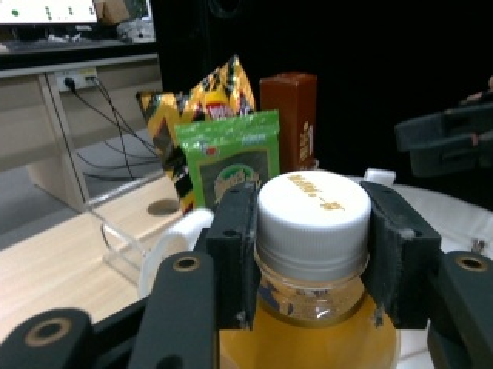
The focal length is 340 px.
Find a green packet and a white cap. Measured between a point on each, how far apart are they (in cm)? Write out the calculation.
Green packet: at (228, 146), depth ≈ 36.5 cm
White cap: at (313, 203), depth ≈ 7.8 cm
Gap across the image ≈ 7.9 cm
Depth gap = 36.5 - 7.8 = 28.7 cm
Straight-line distance = √(gap across the image² + depth gap²) = √(7.9² + 28.7²) = 29.8 cm
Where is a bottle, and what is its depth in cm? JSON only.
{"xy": [315, 331], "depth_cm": 7.8}
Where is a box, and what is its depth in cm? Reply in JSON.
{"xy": [288, 88], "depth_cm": 37.7}
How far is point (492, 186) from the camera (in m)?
1.021
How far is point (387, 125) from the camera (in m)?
1.142
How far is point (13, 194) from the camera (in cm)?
175.1
